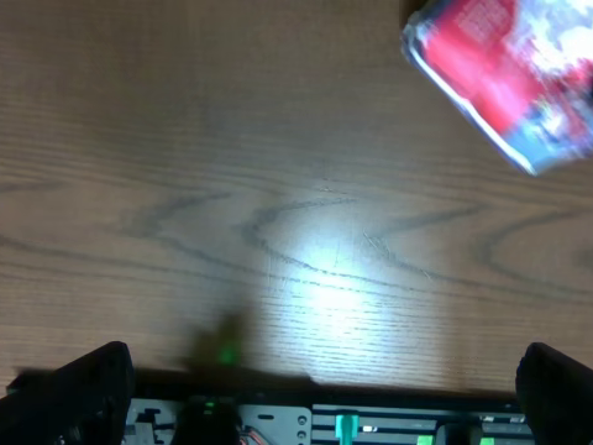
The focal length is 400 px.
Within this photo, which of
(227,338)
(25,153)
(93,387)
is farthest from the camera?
(227,338)

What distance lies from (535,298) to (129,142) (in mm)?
387

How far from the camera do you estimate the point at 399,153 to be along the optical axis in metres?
0.325

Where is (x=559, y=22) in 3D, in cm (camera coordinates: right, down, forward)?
(15.3, -11.7, 22.3)

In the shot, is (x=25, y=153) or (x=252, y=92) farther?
(x=25, y=153)

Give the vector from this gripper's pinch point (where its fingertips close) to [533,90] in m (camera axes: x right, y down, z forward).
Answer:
(0.139, -0.114, 0.140)

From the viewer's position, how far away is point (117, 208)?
35.4 cm

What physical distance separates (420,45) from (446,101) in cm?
7.5

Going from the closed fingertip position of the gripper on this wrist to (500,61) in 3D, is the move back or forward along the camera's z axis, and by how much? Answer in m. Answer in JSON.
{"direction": "forward", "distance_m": 0.139}

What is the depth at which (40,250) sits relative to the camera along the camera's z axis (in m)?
0.371

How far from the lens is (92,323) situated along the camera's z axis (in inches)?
15.57

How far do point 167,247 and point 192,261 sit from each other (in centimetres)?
2.4

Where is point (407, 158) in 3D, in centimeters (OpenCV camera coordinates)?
(9.1, -5.2, 32.6)

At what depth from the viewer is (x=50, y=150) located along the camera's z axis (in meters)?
0.340

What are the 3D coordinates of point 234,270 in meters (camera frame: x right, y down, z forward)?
(-0.056, 0.043, 0.368)

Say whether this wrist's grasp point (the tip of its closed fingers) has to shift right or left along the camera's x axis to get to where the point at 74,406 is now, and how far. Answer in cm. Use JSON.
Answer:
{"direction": "left", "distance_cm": 4.7}

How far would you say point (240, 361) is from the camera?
0.403 m

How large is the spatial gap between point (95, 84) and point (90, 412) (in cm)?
30.0

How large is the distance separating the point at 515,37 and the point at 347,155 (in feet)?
0.470

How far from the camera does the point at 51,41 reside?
0.311 meters

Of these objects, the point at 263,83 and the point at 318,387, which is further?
the point at 318,387

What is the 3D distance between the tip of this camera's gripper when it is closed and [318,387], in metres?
0.342

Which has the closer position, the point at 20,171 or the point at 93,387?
the point at 93,387

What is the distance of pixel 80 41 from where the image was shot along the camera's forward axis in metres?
0.310

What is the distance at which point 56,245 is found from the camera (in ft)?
1.210

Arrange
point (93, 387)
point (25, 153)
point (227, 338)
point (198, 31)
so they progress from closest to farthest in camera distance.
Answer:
point (93, 387) < point (198, 31) < point (25, 153) < point (227, 338)

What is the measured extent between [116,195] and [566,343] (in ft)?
1.457
